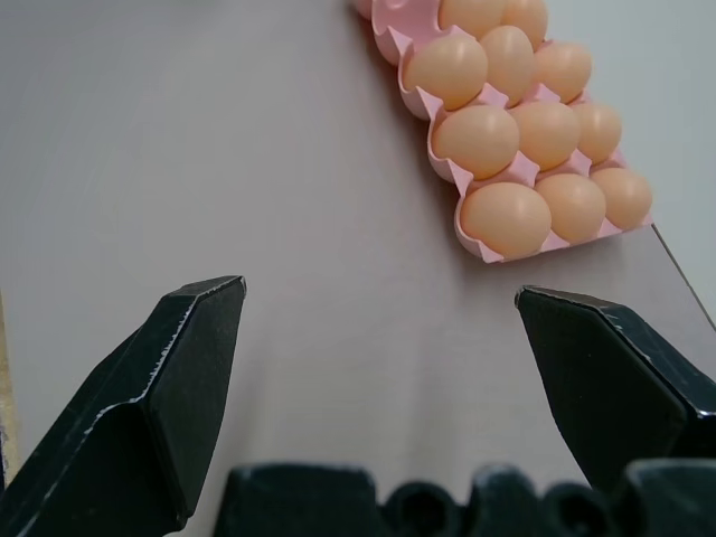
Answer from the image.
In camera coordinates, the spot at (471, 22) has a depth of 278 mm.
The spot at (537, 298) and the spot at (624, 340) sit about 27 mm from each other.
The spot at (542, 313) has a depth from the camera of 92 mm.
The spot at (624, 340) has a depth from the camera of 67 mm.
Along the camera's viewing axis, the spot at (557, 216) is 233 mm out.
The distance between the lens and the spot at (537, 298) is 93 mm.
